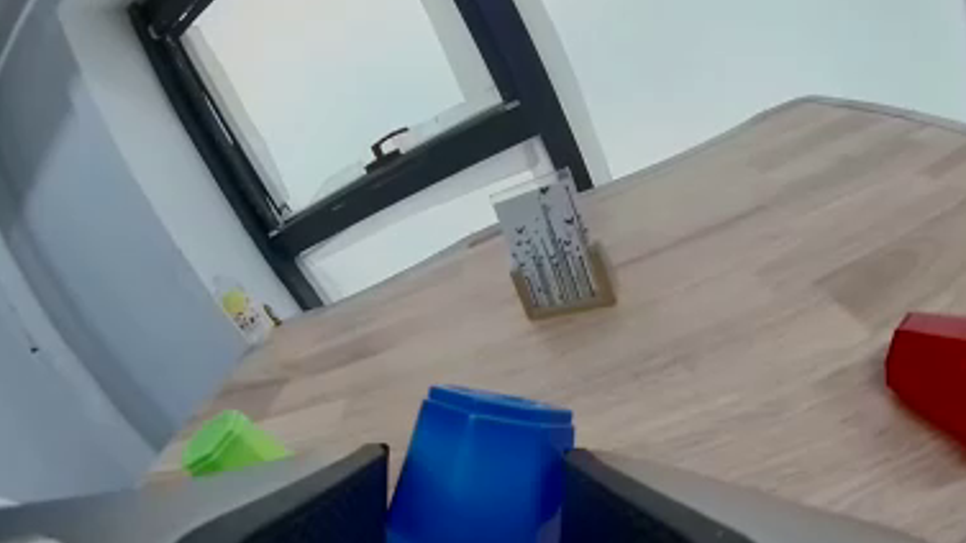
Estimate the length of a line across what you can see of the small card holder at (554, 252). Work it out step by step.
True size ≈ 8.7 cm
Edge pixels: (511, 266), (588, 235)
Size in the image = √((588 − 511)² + (266 − 235)²) = 83 px
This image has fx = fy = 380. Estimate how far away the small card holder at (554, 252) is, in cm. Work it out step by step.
Distance from the camera = focal length × true size ÷ size in the image = 380 × 8.7 ÷ 83 = 39.8 cm
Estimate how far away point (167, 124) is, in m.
0.899
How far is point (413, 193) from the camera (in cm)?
103.3
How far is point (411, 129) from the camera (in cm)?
102.6
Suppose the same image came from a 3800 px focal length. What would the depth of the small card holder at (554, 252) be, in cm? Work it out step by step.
Distance from the camera = focal length × true size ÷ size in the image = 3800 × 8.7 ÷ 83 = 398.3 cm
